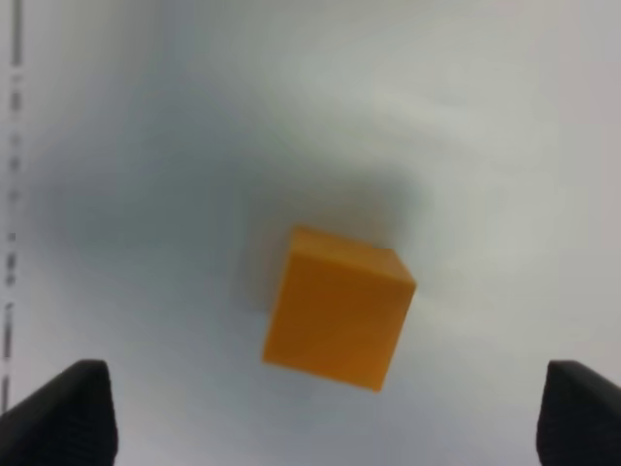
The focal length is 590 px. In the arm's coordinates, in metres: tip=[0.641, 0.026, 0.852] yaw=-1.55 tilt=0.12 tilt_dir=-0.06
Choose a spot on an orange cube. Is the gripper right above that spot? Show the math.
Orange cube: pixel (345, 295)
Spot straight below the gripper: (323, 276)
Offset right in the image: about 0.007 m
Offset up in the image: about -0.006 m
Image right, in the arm's axes = (cos(yaw), sin(yaw)) = (cos(-1.55), sin(-1.55)) = (0.021, -1.000)
Image up, in the arm's axes = (-sin(yaw), cos(yaw)) = (1.000, 0.021)
Move = offset right * image right + offset up * image up = 0.007 * (0.021, -1.000) + (-0.006) * (1.000, 0.021) = (-0.006, -0.007) m
Target = tip + move = (0.641, 0.026) + (-0.006, -0.007) = (0.635, 0.019) m
Length of the move = sqrt((-0.006)^2 + (-0.007)^2) = 0.009 m
Lined up (within 0.02 m)? 0.009 < 0.02, so yes
